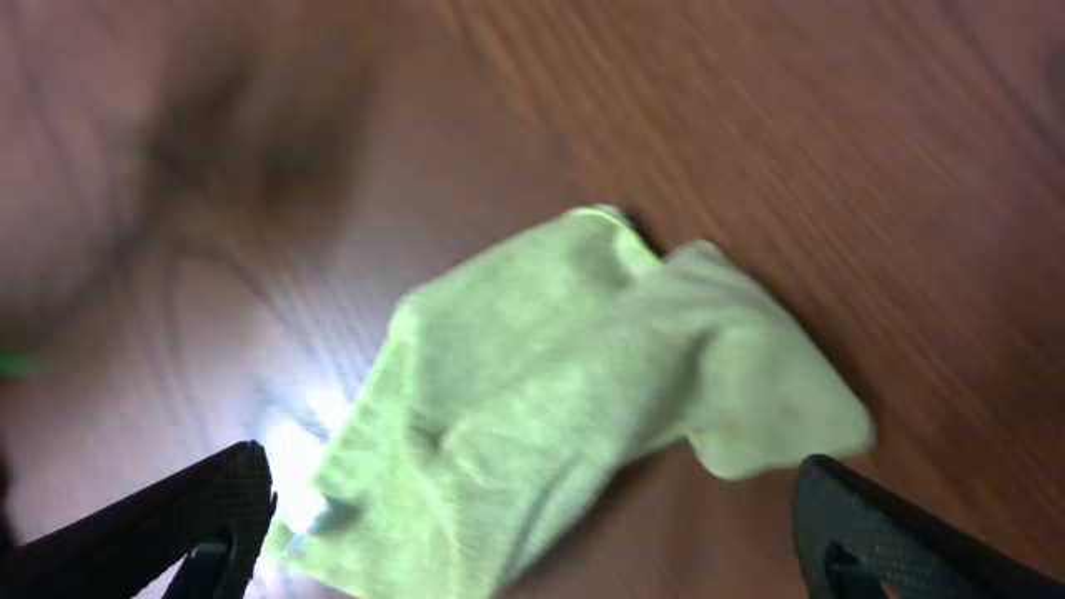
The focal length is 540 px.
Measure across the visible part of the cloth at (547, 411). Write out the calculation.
Physical size ≈ 13.3 cm
Edges: (486, 253), (586, 509)
Size in the image = √((586 − 486)² + (509 − 253)²) = 275 px
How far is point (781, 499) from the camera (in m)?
0.265
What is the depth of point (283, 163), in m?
0.329
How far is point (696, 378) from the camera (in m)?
0.231
